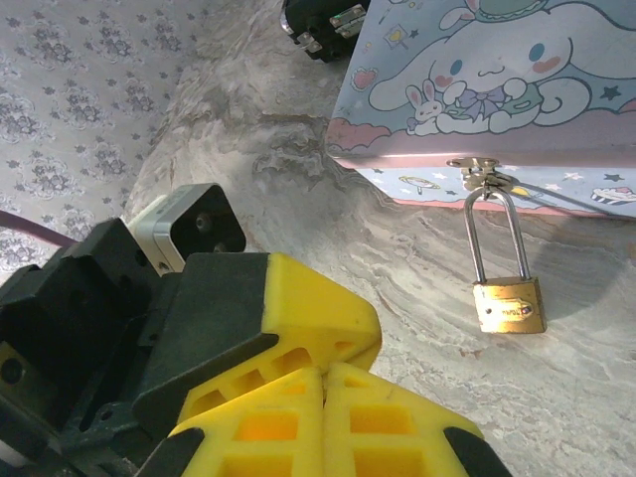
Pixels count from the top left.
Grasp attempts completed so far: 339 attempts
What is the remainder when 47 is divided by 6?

The remainder is 5.

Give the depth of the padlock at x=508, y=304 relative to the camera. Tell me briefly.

Depth: 186 millimetres.

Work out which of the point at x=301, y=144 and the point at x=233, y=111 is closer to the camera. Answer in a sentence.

The point at x=301, y=144 is closest.

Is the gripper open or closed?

Closed

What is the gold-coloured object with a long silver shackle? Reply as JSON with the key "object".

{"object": "padlock"}

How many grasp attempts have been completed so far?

339 attempts

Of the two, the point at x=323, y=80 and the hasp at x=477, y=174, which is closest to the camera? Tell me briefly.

Should be the hasp at x=477, y=174.

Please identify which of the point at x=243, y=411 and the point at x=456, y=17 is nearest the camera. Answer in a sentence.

It's the point at x=243, y=411.

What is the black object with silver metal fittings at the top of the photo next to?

It is next to the blue and pink box with a cartoon on it.

